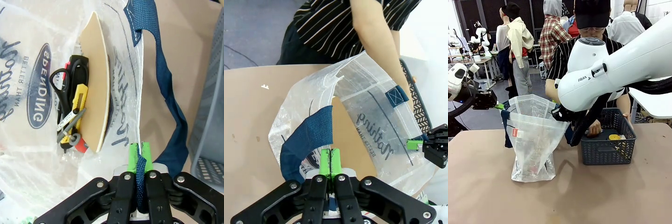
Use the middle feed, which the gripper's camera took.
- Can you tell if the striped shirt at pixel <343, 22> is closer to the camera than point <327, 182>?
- no
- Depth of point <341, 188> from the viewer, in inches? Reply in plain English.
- Measured from the camera, point <341, 188> is 3.9 in away.
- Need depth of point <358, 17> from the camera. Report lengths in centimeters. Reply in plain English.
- Seen from the camera, point <358, 17> lies at a depth of 39.3 cm.
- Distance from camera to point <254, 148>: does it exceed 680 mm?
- no
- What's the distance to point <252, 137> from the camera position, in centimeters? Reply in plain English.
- The range from the camera to point <252, 137> is 35.6 cm.
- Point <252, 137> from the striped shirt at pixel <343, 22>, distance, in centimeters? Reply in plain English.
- Measured point to point, point <252, 137> and the striped shirt at pixel <343, 22> are 42.2 cm apart.
